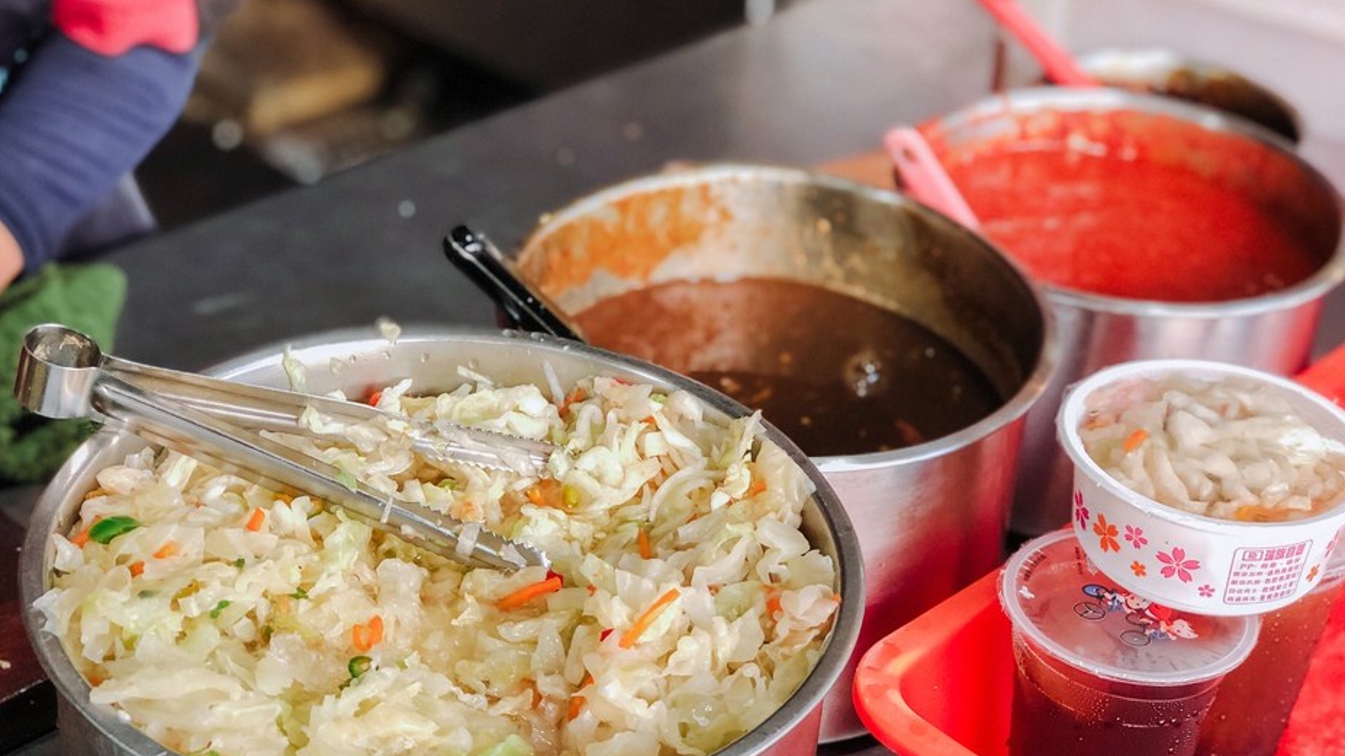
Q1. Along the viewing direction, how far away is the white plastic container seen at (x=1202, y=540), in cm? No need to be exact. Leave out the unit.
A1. 90

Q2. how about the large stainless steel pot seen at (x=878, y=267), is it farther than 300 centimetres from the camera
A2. no

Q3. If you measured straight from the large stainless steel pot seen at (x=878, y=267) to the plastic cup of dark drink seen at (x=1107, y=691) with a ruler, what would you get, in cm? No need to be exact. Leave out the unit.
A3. 36

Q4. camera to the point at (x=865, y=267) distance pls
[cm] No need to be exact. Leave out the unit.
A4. 122

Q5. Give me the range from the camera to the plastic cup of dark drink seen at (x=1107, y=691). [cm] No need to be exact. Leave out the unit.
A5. 91

